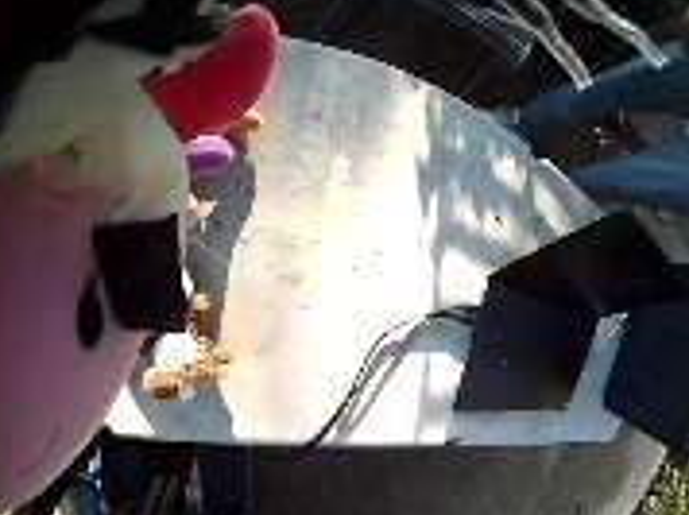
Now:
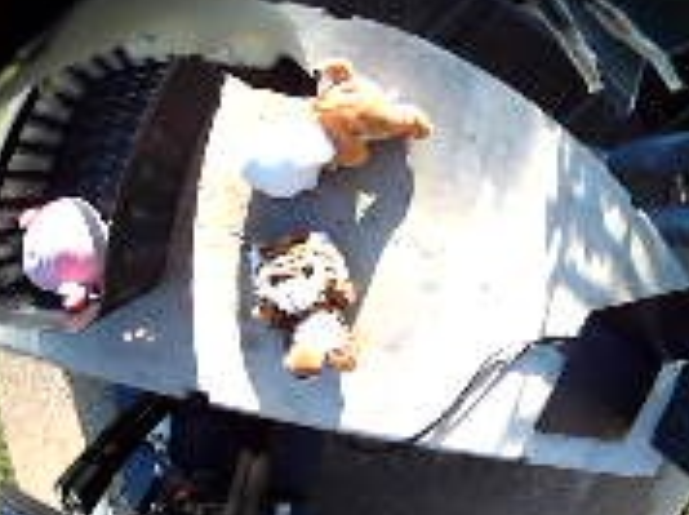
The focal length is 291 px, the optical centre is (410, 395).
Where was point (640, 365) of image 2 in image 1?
[570, 327]
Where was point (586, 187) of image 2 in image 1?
[466, 141]
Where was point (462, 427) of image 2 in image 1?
[368, 420]
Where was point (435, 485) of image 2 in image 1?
[394, 480]
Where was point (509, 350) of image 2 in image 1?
[398, 330]
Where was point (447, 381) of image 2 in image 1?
[333, 375]
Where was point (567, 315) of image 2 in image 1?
[463, 282]
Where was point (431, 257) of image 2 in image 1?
[289, 249]
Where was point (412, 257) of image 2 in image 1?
[267, 254]
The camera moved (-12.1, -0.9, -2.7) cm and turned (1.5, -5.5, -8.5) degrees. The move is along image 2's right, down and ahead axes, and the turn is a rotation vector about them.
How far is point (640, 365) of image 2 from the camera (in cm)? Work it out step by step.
In image 1: (570, 327)
Lens distortion: too large to triangulate
Depth by eye ~ 55.1 cm
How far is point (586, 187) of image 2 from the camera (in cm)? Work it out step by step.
In image 1: (466, 141)
Lens distortion: too large to triangulate
Depth by eye ~ 37.3 cm
